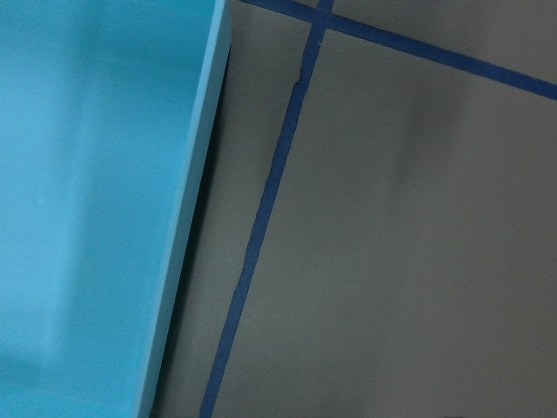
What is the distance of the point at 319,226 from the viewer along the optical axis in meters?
0.31

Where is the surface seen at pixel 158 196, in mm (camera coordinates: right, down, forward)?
(-90, -8, 300)

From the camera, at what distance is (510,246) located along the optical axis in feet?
1.02

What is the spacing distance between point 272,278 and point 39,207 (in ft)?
0.60

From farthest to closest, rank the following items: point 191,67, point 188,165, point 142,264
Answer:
point 142,264, point 191,67, point 188,165

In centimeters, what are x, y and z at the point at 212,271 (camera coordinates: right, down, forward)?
(-5.1, 4.9, 30.9)

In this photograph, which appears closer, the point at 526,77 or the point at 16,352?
the point at 526,77

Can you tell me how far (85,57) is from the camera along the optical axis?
285mm

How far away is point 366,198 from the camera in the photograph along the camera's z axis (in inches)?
11.95

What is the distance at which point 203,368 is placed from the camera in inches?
12.64

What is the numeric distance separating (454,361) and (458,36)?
0.25 m

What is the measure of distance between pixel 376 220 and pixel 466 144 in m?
0.09

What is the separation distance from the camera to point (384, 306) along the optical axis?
31.7 cm

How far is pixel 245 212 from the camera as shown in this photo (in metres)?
0.30

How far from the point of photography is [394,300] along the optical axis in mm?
316

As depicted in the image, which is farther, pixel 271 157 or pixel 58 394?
pixel 58 394

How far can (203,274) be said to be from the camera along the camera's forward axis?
0.31m

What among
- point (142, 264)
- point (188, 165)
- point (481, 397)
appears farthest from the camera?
point (481, 397)

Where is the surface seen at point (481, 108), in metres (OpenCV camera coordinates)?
(0.148, -0.073, 0.295)

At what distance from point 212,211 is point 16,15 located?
0.634 feet

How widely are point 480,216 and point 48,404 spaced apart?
36.5 cm

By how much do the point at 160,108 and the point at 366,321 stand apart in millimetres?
226
